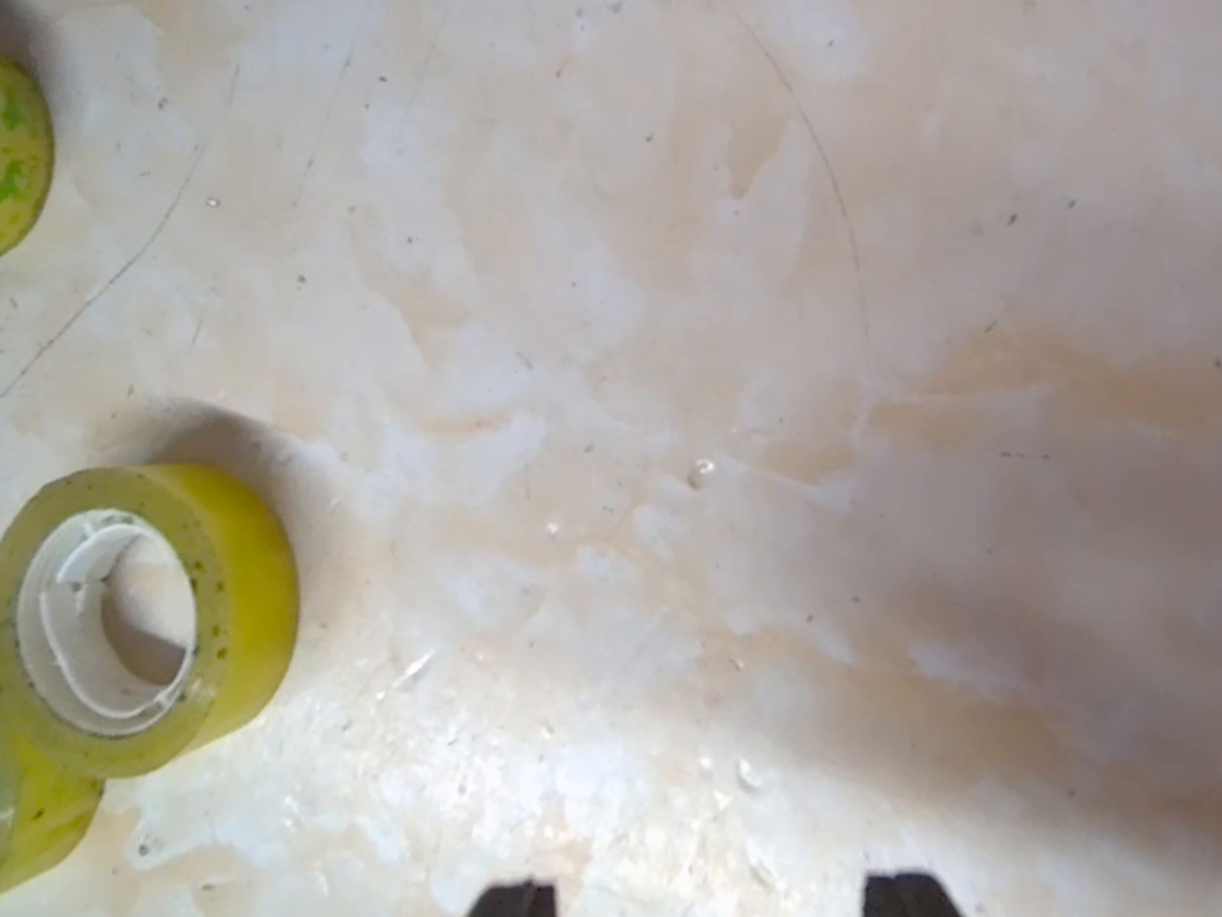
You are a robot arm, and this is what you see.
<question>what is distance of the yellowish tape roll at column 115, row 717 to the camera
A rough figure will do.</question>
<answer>about 17 cm</answer>
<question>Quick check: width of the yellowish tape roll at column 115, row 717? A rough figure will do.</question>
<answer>about 5 cm</answer>
